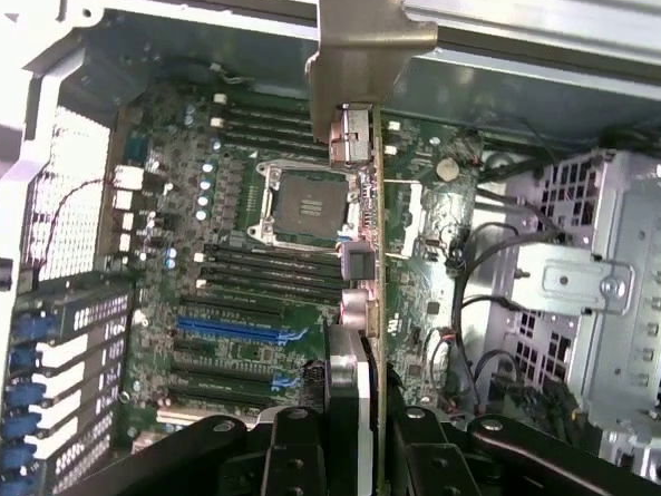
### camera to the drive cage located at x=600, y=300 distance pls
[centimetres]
about 31.4 cm

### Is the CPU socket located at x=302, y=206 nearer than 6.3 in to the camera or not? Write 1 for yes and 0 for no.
0

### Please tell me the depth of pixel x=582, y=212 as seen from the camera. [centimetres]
about 33.3 cm

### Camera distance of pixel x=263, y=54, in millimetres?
about 281 mm

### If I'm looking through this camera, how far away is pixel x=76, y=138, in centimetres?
about 29.6 cm

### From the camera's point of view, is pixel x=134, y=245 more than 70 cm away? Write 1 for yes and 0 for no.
0

